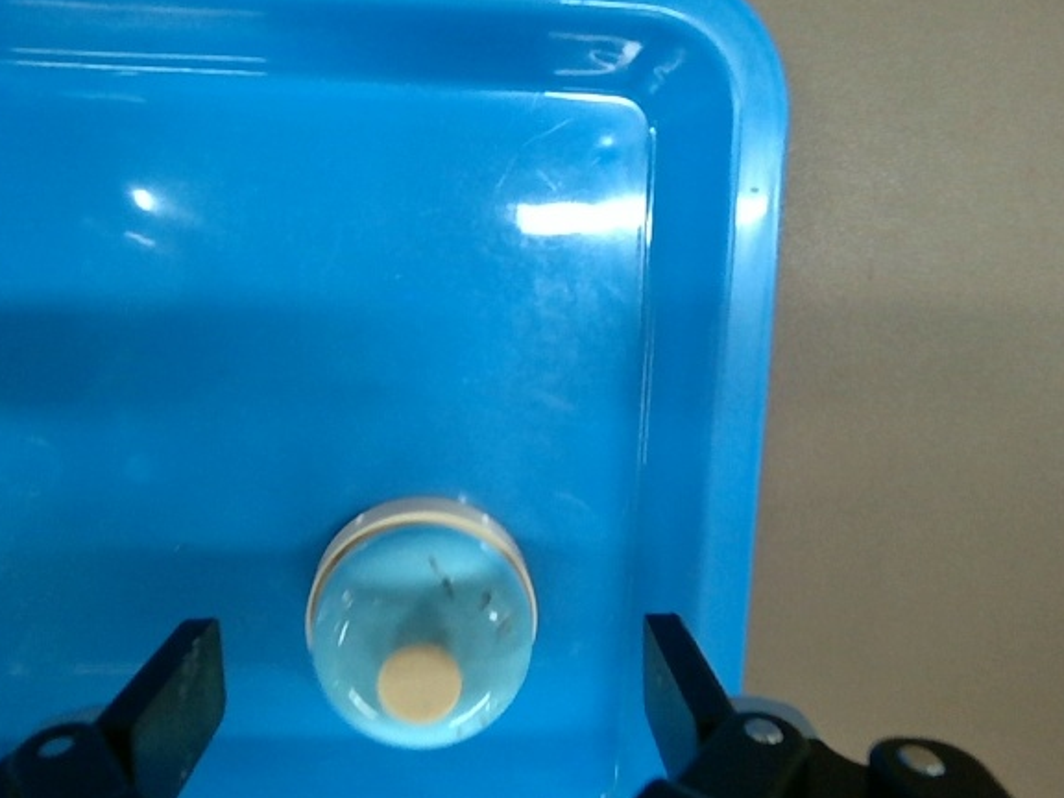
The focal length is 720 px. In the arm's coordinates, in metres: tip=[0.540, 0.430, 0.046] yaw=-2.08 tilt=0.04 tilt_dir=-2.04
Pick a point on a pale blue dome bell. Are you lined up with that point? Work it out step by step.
Pale blue dome bell: pixel (423, 645)
Where the gripper would land: (432, 606)
Error right in the image ≈ -0.002 m
Error up in the image ≈ -0.008 m
Image right, in the arm's axes = (cos(yaw), sin(yaw)) = (cos(-2.08), sin(-2.08)) = (-0.487, -0.873)
Image up, in the arm's axes = (-sin(yaw), cos(yaw)) = (0.873, -0.487)
Move = error right · image right + error up · image up = -0.002 · (-0.487, -0.873) + (-0.008) · (0.873, -0.487) = (-0.006, 0.006) m
New position = tip + move = (0.540, 0.430) + (-0.006, 0.006) = (0.534, 0.436) m
Distance to move = √((-0.006)² + 0.006²) = 0.008 m
Lined up (within 0.02 m)? 0.008 < 0.02, so yes
